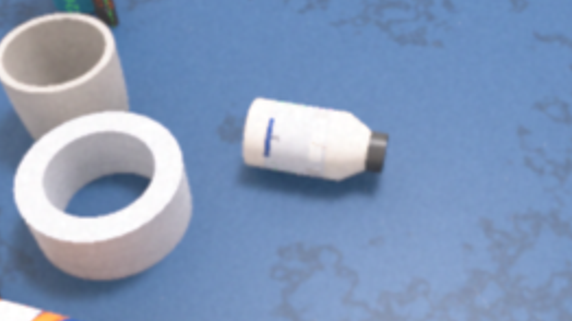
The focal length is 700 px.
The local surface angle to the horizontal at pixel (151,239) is 90 deg.
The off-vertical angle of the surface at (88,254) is 0 deg.
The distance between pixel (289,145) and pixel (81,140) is 147 mm.
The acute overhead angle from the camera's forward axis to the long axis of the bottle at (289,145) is 74 deg.
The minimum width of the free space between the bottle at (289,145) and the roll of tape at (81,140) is 44 mm.
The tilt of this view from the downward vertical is 39 deg.
